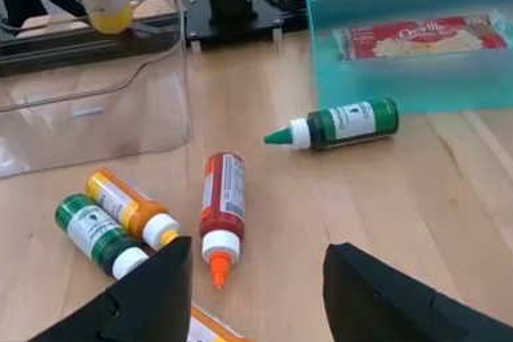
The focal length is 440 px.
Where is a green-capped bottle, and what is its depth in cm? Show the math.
Location: (364, 122)
Edge pixels: (264, 140), (397, 115)
Size in the image = sqrt((397 - 264)^2 + (140 - 115)^2) = 135 px
Real size ≈ 12.0 cm
Distance from the camera = focal length * real size / size in the image = 440 * 12.0 / 135 = 39.1 cm
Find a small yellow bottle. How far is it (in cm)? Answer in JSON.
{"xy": [103, 12], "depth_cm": 31.2}
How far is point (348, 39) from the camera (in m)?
0.528
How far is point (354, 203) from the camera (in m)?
0.358
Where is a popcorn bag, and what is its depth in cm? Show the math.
Location: (456, 32)
Edge pixels: (337, 44), (504, 29)
Size in the image = sqrt((504 - 337)^2 + (44 - 29)^2) = 168 px
Real size ≈ 18.4 cm
Distance from the camera = focal length * real size / size in the image = 440 * 18.4 / 168 = 48.2 cm
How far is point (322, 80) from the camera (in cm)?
41.2
